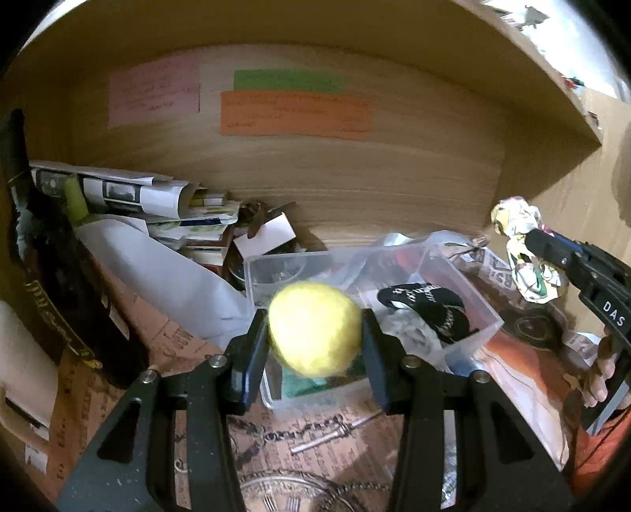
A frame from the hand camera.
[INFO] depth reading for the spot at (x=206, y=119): 25 cm
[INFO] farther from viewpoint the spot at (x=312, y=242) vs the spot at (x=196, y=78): The spot at (x=312, y=242)
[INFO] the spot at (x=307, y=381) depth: 19 cm
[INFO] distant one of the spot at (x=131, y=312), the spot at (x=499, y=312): The spot at (x=499, y=312)
